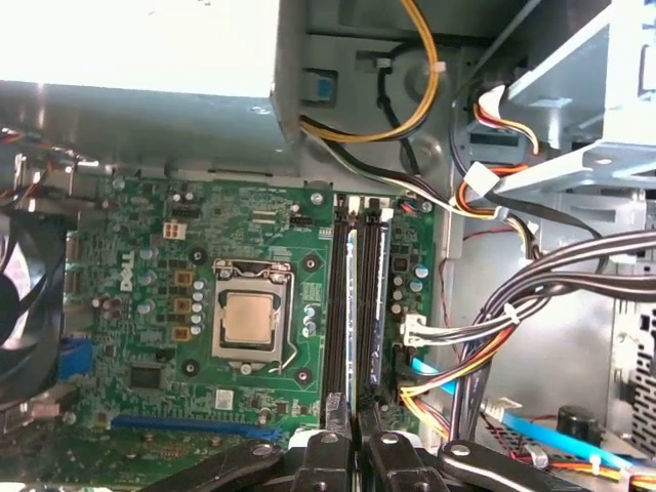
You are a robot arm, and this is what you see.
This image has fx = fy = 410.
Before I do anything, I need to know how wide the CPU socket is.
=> ~1.9 inches
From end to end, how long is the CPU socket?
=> ~2.8 inches
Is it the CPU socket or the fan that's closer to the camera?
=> the fan
